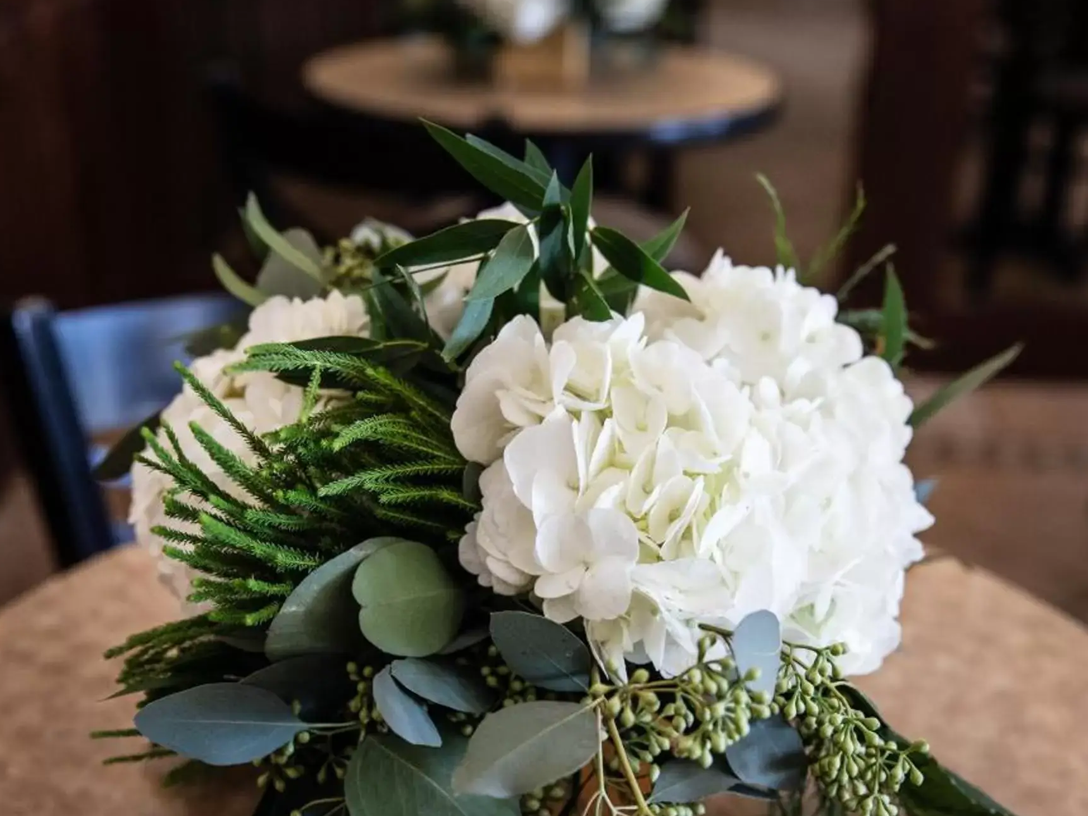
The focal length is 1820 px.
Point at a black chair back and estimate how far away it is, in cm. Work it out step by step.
Location: (90, 396)
Edges: (54, 551), (136, 303)
Span in pixels = sqrt((136 - 54)^2 + (551 - 303)^2) = 261 px
Real span: about 18.7 cm
Depth = focal length * real span / span in pixels = 1820 * 18.7 / 261 = 130.4 cm
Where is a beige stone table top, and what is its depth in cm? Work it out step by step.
Location: (548, 113)
Edges: (305, 83), (775, 102)
Span in pixels = sqrt((775 - 305)^2 + (102 - 83)^2) = 470 px
Real span: about 58.9 cm
Depth = focal length * real span / span in pixels = 1820 * 58.9 / 470 = 228.1 cm
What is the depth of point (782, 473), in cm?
85.7
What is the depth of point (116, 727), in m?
1.10
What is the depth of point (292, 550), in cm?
87.0
